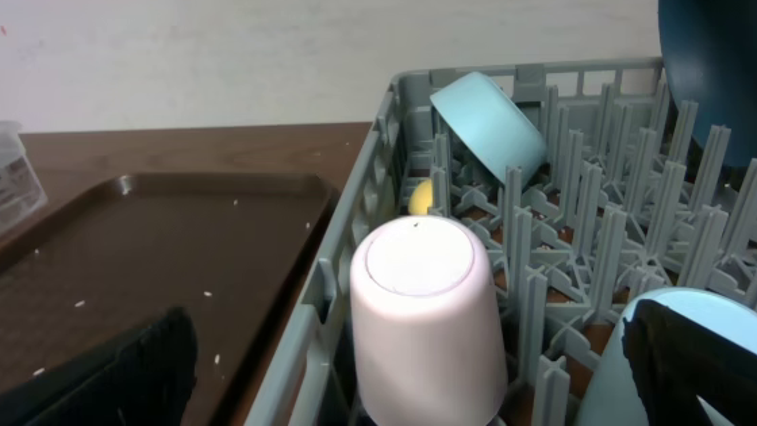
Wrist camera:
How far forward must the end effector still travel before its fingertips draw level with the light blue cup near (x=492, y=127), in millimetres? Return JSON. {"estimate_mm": 260}
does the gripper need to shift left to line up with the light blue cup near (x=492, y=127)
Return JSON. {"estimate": false}
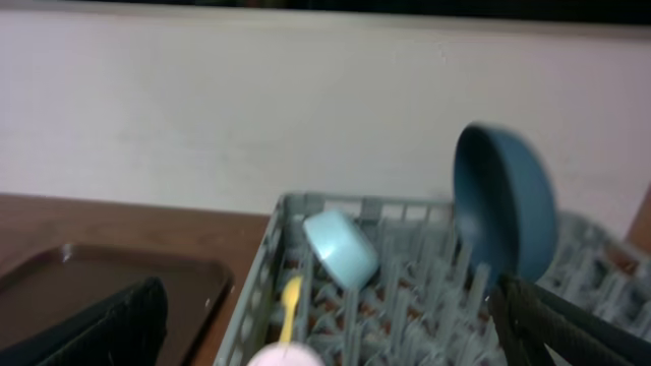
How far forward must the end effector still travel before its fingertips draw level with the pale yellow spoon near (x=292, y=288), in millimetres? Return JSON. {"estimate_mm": 257}
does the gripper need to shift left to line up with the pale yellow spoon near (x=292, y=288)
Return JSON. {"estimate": true}
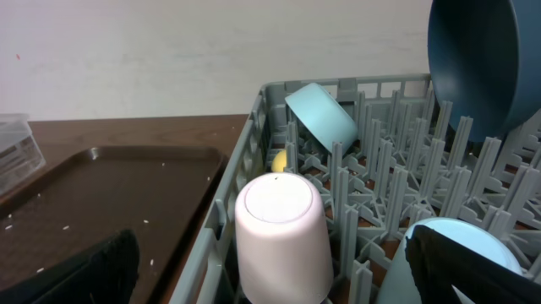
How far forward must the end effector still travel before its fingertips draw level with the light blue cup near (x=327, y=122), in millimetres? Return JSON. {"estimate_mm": 258}
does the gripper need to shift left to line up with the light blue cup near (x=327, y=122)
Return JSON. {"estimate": false}
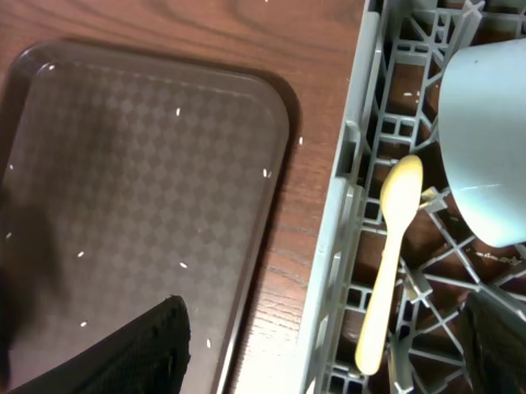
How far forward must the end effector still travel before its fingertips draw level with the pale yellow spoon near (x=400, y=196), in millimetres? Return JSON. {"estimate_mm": 152}
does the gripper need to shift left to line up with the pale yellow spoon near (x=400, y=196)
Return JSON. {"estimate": false}
